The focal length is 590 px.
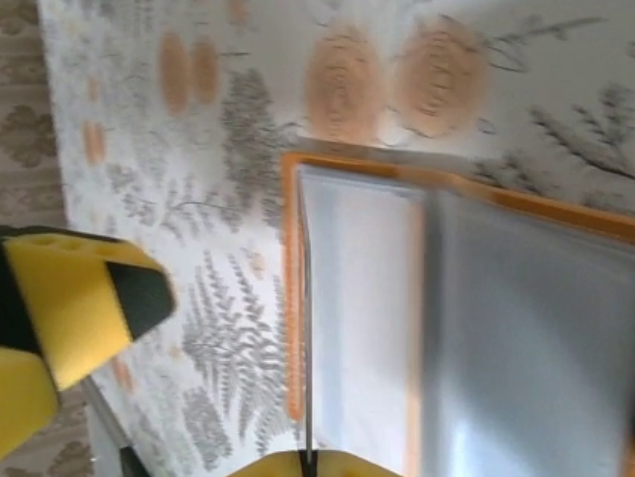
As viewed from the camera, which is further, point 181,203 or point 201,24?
point 181,203

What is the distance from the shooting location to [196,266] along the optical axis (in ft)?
1.037

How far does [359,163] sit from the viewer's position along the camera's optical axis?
18.1 cm

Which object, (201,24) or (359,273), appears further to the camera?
(201,24)

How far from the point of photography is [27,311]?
19.9 centimetres

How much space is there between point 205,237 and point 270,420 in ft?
0.316

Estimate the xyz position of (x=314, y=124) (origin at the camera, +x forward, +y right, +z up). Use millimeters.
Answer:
(200, -1, 38)

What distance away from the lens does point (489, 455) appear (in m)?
0.138

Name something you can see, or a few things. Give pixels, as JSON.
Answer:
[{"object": "dark card", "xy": [305, 349]}]

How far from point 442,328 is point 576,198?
1.78 inches

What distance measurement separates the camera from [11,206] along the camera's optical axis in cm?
65.3

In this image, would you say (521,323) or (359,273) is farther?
(359,273)

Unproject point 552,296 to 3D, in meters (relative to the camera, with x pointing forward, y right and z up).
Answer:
(0.116, 0.046, -0.011)

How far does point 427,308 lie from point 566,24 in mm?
71

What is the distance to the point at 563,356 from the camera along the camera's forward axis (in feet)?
0.376

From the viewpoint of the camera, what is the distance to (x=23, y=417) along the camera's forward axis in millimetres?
121

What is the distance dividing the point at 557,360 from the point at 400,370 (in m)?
0.054

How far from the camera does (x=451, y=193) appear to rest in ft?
0.480
